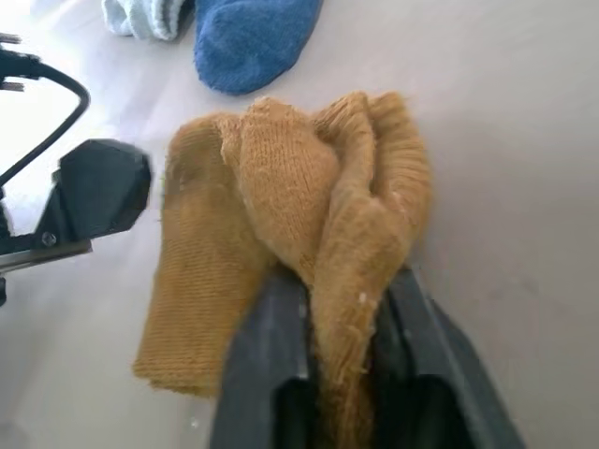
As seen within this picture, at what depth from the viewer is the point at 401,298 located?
2.51 inches

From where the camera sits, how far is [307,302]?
2.66 inches

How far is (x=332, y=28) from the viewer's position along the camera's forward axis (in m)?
0.16

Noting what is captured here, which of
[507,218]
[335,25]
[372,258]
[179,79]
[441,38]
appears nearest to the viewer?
[372,258]

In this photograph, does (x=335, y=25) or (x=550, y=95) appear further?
(x=335, y=25)

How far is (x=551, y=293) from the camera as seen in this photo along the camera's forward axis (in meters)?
0.08

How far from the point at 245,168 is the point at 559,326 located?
77mm

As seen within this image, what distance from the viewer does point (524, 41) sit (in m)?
0.11

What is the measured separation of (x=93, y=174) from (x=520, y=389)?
0.14m

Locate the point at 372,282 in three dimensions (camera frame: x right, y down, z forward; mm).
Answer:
(13, 10, 63)

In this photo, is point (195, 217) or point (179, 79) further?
point (179, 79)

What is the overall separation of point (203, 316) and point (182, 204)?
0.116 ft

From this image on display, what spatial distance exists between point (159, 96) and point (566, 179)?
0.21m

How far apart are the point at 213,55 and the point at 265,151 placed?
0.12m

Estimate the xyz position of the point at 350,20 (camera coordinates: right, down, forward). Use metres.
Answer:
(0.024, -0.089, 0.159)

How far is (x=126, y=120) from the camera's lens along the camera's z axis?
0.785 ft

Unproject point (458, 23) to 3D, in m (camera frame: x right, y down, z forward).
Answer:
(0.056, -0.070, 0.127)

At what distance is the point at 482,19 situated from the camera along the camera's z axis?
122mm

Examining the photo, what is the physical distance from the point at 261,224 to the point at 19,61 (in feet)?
0.47

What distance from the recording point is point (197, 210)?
0.355 ft

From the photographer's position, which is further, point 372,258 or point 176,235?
point 176,235

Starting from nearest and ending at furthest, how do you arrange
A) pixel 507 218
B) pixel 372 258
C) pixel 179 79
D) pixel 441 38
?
pixel 372 258 < pixel 507 218 < pixel 441 38 < pixel 179 79

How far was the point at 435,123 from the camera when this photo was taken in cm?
11.5
